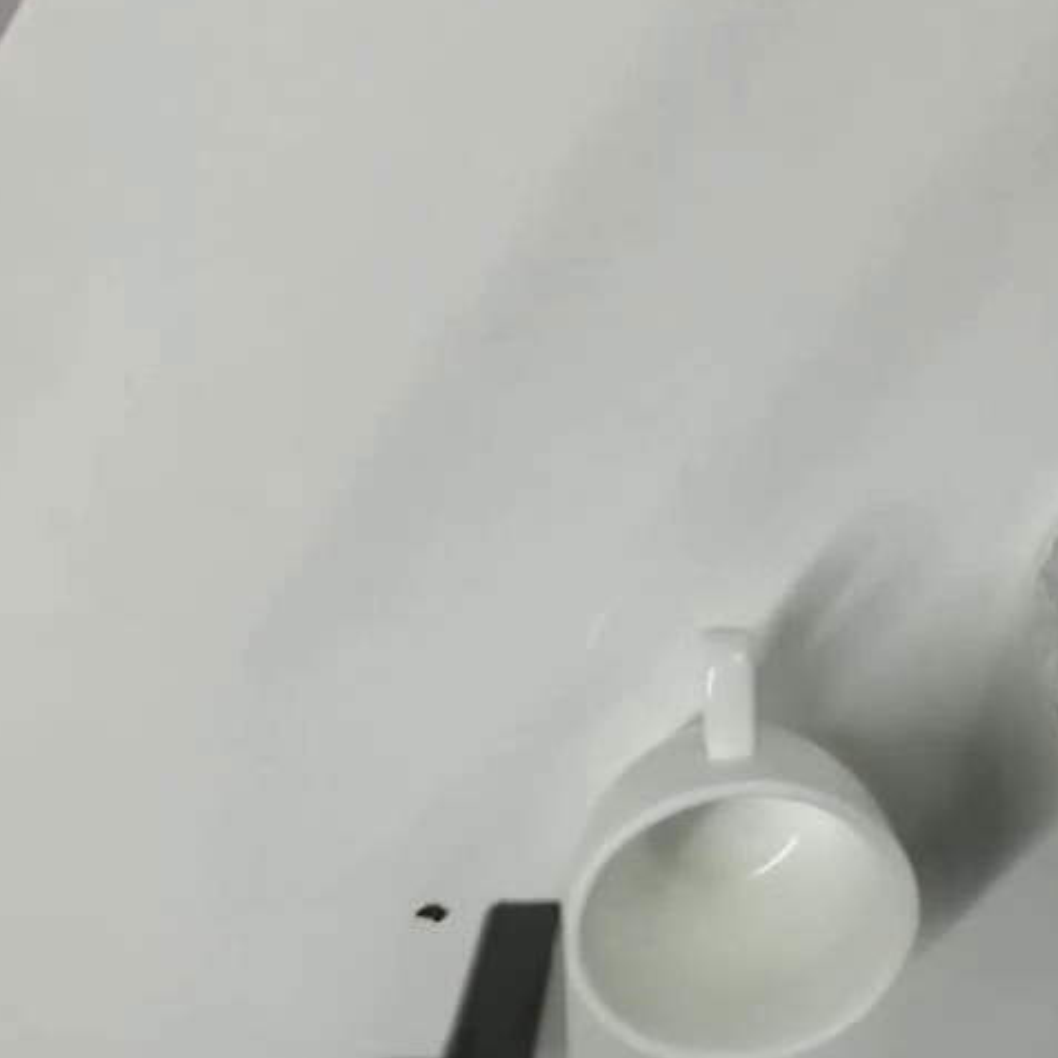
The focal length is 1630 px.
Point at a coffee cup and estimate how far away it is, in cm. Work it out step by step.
Pixel: (739, 916)
Opposite edges: (609, 789), (899, 977)
Apparent span = sqrt((899 - 609)^2 + (977 - 789)^2) = 346 px
Actual span ≈ 6.3 cm
Distance = focal length * actual span / apparent span = 1630 * 6.3 / 346 = 29.7 cm
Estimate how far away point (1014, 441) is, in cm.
29.8
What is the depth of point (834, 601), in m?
0.312
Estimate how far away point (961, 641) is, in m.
0.319
